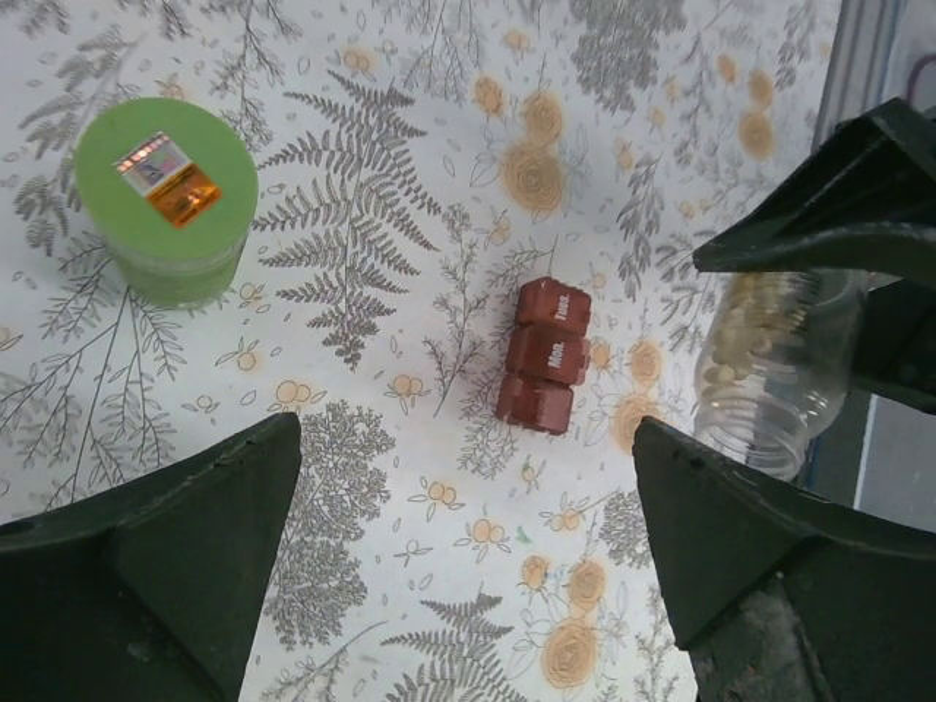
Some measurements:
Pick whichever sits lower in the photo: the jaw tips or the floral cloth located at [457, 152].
The jaw tips.
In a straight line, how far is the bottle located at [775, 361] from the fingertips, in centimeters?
Approximately 11.8 centimeters.
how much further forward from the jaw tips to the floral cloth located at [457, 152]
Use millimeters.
Approximately 223 millimeters.
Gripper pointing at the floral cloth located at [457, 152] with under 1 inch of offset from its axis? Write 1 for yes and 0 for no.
0
